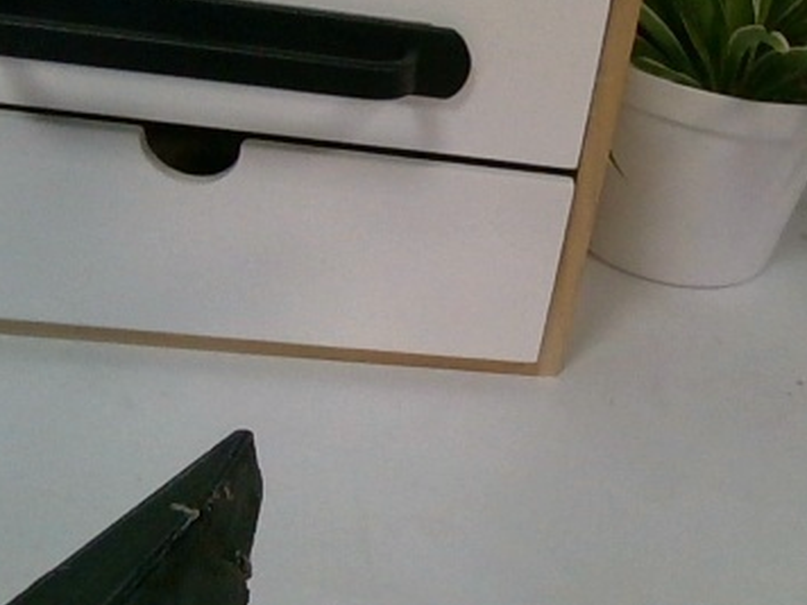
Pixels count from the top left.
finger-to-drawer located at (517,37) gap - 11.2 inches
